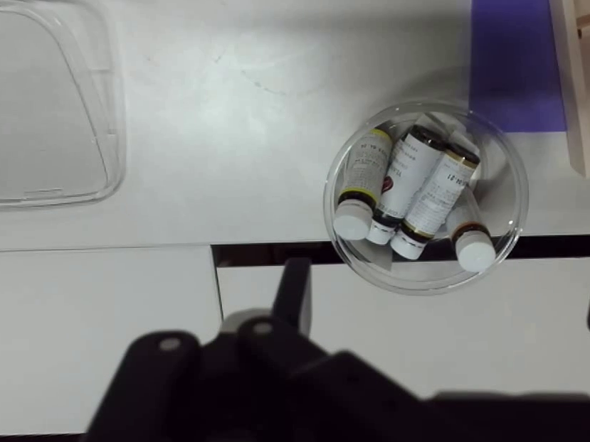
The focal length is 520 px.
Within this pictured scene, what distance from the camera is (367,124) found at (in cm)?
34.9

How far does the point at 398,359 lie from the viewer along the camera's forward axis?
0.43 m

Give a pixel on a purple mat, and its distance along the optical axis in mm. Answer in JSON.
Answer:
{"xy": [518, 71], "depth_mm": 329}

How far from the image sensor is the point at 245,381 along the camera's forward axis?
0.12 meters

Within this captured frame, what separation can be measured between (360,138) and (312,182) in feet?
0.17

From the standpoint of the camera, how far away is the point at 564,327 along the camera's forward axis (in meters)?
0.40

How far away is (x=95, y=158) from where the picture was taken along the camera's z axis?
390 millimetres

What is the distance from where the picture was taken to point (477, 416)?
0.09m

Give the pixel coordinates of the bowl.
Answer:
(429, 276)

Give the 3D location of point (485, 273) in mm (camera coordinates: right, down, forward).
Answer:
(139, 39, 368)

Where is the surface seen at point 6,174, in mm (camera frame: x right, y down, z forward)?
(-205, -33, 403)

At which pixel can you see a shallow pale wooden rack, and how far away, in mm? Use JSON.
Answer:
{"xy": [572, 71], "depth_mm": 299}

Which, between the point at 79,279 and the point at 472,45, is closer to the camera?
the point at 472,45

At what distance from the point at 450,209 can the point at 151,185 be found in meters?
0.21

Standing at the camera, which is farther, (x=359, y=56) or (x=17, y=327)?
(x=17, y=327)

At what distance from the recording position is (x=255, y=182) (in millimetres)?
382

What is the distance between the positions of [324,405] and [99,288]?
1.248ft

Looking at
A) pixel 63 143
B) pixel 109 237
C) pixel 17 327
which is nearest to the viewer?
pixel 63 143

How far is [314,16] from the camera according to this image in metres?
0.34

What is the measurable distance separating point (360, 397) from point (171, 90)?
0.32 metres
